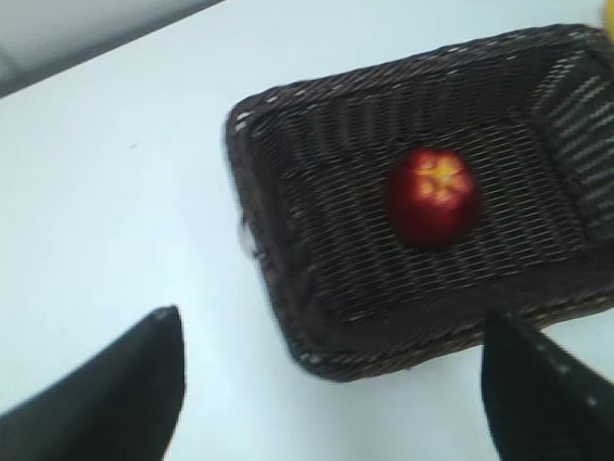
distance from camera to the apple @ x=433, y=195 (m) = 0.40
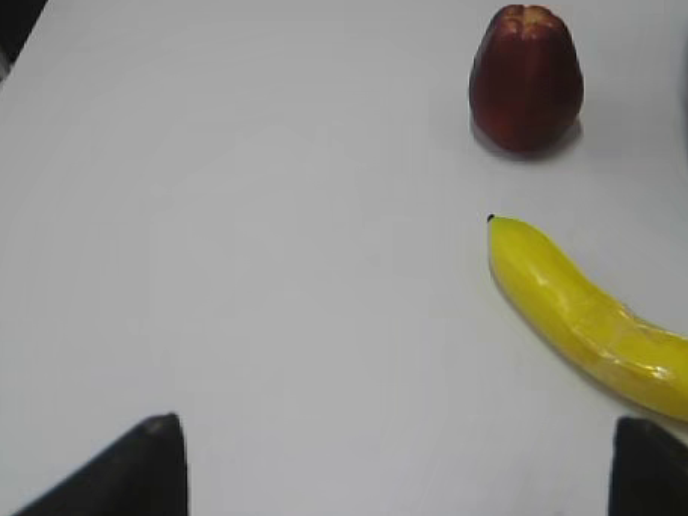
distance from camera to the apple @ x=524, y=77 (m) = 0.46
